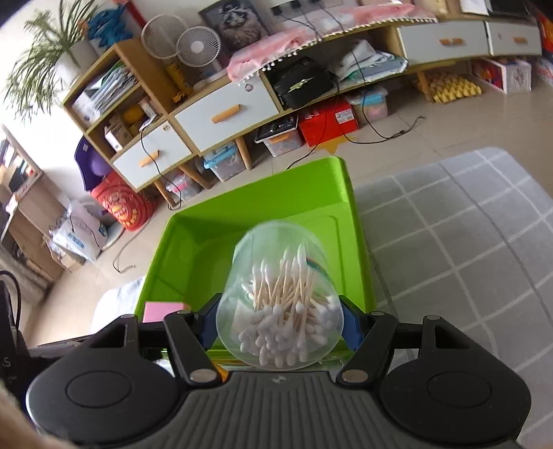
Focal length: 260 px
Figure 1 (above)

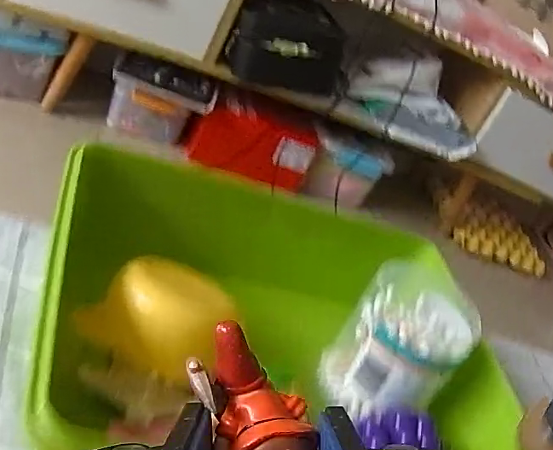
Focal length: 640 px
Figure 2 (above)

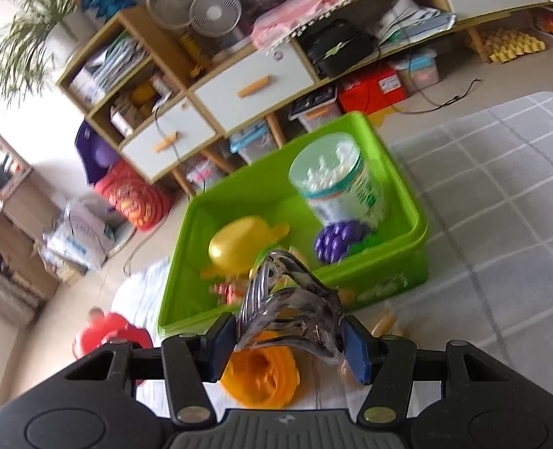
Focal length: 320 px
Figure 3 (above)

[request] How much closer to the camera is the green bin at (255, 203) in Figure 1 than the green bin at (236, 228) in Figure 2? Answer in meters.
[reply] 0.077 meters
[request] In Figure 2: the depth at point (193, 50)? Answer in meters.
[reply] Approximately 1.038 meters
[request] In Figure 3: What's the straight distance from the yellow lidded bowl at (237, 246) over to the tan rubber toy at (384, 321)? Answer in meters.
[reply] Approximately 0.172 meters
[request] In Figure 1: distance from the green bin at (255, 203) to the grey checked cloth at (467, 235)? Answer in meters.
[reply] Approximately 0.244 meters
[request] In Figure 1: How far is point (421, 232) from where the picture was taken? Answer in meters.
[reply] Approximately 0.236 meters
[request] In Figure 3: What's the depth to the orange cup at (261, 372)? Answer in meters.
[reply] Approximately 0.248 meters
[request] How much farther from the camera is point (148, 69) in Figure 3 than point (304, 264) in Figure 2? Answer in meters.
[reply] 0.684 meters
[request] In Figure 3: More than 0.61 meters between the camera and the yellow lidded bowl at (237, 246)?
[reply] Nope
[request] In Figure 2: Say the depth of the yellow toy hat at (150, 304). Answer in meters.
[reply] Approximately 0.288 meters
